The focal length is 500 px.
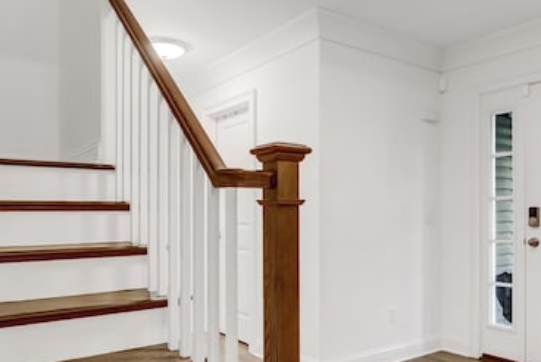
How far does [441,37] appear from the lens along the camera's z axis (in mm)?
3706

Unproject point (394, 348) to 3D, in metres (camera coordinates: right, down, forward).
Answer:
(0.90, 1.21, 3.49)

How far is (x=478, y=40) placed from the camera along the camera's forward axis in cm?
368

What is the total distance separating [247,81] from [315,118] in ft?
3.22

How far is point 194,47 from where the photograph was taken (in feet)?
13.4

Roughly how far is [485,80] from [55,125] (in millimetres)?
3111

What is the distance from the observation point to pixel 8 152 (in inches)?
136

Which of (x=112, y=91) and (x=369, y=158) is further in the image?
(x=369, y=158)

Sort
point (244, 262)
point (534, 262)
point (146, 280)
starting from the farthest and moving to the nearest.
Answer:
1. point (244, 262)
2. point (534, 262)
3. point (146, 280)

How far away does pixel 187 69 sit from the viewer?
4.69 m

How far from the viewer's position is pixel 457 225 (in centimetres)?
374

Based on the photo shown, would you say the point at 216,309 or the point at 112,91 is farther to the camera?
the point at 112,91

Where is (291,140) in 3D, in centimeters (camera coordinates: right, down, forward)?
(16, -28, 349)

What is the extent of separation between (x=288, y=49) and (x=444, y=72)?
1299 millimetres

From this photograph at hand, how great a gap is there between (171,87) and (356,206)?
6.29 feet

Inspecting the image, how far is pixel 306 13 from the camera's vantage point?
334 centimetres

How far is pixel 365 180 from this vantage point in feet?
11.3

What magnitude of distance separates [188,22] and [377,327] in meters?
2.51

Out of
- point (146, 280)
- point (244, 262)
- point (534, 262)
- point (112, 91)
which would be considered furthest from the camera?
point (244, 262)

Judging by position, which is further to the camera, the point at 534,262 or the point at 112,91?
the point at 534,262

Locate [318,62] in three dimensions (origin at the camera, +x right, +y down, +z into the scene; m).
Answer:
(0.32, -0.77, 3.29)

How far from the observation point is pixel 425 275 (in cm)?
375

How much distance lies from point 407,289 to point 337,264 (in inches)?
28.5
